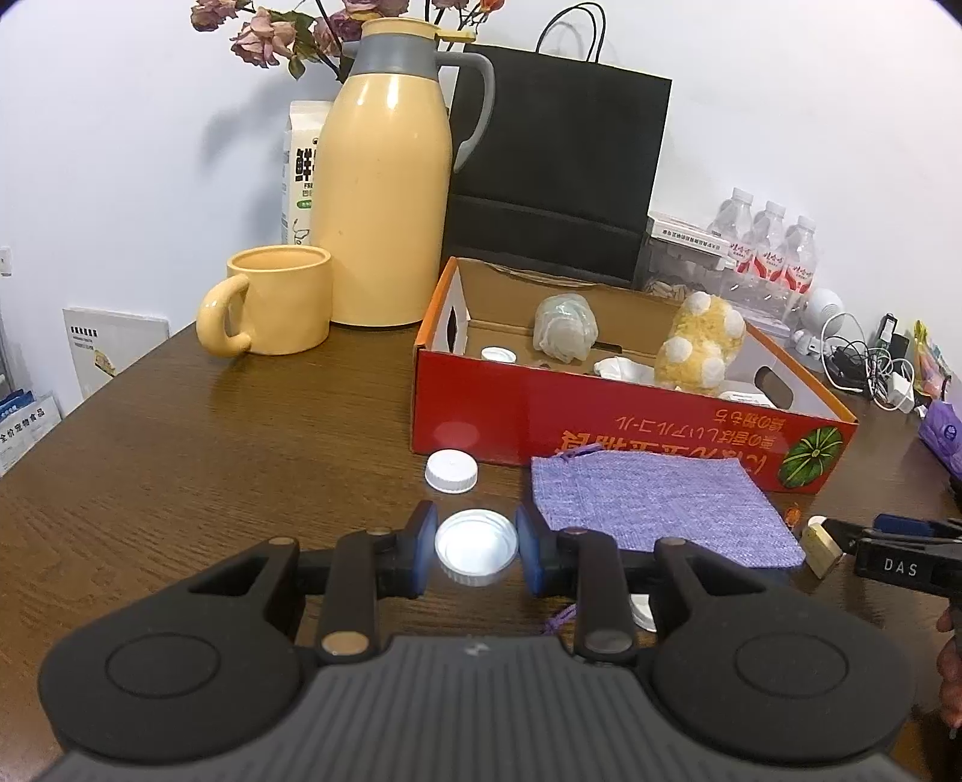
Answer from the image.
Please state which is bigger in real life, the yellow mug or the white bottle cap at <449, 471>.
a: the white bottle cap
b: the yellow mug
b: the yellow mug
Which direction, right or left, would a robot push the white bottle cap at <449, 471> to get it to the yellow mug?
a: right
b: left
b: left
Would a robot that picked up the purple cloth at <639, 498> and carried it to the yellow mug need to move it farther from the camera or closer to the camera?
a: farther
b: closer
a: farther
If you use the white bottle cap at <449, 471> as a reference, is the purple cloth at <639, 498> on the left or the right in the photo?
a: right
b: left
a: right
